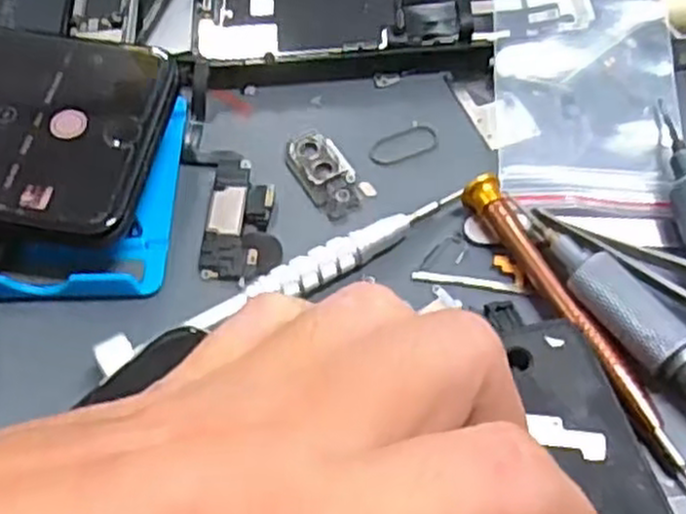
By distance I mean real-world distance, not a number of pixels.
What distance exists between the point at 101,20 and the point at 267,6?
0.199 ft

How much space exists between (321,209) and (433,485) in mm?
141

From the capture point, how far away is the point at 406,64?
284 millimetres

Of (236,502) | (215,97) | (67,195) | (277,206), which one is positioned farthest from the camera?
(215,97)

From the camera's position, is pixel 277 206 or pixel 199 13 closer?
pixel 277 206

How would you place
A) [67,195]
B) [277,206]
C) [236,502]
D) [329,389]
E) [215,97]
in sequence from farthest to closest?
[215,97] → [277,206] → [67,195] → [329,389] → [236,502]

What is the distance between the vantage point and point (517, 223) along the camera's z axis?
0.24 metres

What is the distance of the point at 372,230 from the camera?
9.38 inches

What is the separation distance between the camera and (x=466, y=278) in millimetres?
237

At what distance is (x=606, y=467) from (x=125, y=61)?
0.611 feet

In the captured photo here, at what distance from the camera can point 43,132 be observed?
238 mm

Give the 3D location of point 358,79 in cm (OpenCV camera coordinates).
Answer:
(0.6, -6.5, 28.6)

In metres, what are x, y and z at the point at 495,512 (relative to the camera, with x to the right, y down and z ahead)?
(0.024, 0.040, 0.124)

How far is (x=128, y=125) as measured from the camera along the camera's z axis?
0.788 feet

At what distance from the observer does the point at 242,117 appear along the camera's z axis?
27.5 cm

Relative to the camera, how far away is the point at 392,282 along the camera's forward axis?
0.24 meters

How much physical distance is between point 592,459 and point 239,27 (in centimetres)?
19.2

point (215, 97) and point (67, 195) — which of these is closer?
point (67, 195)

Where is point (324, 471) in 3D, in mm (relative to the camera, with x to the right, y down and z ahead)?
(-3, 34, 123)

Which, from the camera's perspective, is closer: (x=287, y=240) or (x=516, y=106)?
(x=287, y=240)

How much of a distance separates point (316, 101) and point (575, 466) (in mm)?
154

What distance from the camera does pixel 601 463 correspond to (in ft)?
0.62
